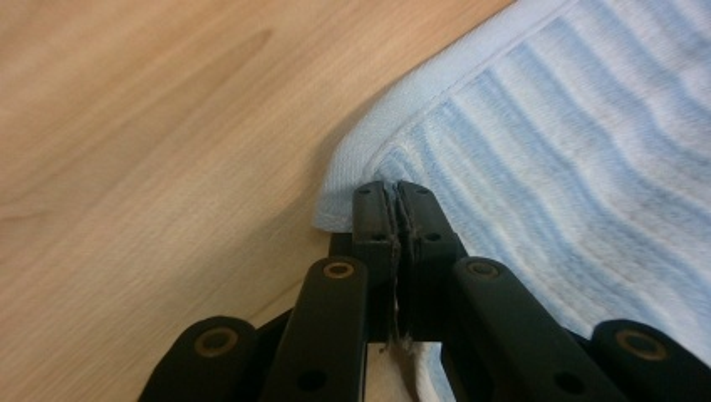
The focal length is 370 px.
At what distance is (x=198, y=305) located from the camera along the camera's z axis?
11.5 centimetres

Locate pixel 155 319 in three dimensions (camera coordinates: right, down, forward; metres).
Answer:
(-0.063, 0.037, 0.114)

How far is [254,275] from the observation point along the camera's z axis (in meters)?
0.12

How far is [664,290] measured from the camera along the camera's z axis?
0.13m

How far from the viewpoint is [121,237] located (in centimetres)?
11.6

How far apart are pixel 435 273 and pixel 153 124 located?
104 millimetres

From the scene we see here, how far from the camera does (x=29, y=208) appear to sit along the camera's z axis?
11.5 cm

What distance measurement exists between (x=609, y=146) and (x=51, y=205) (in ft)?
0.63

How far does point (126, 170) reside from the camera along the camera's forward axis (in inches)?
4.68

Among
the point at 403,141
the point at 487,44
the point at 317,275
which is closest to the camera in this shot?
the point at 317,275

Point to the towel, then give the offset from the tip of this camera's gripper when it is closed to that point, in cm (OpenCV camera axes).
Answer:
(518,151), offset (4.9, -2.5, 1.6)

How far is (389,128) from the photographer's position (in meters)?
0.11

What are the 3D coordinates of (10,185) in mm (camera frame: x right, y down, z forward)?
(-110, -5, 115)

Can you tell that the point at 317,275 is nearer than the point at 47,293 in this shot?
Yes

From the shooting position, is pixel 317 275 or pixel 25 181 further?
pixel 25 181

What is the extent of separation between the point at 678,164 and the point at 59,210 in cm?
21.6

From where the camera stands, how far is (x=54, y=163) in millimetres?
117

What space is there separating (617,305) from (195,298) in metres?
0.14
